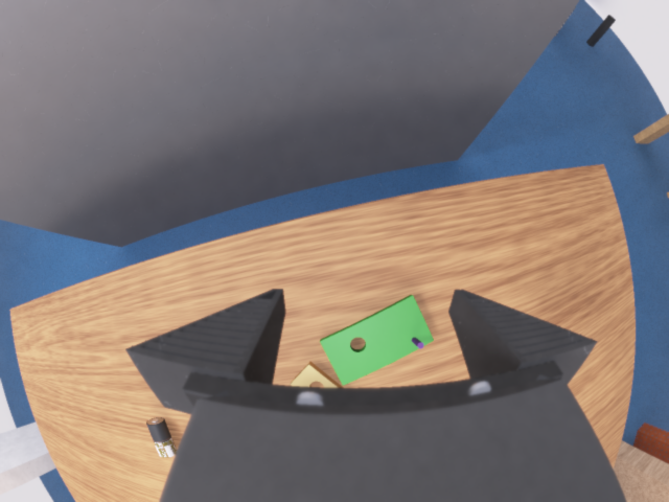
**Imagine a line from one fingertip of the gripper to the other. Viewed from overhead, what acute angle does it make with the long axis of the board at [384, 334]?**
27°

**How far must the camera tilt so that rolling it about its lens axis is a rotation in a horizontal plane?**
8°

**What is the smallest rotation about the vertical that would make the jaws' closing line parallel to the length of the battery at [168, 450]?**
77°

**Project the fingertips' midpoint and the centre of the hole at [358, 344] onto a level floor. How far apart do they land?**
63 mm

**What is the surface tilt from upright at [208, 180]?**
0°

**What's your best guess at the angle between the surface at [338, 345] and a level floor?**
0°

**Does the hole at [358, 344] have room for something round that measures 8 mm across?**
yep

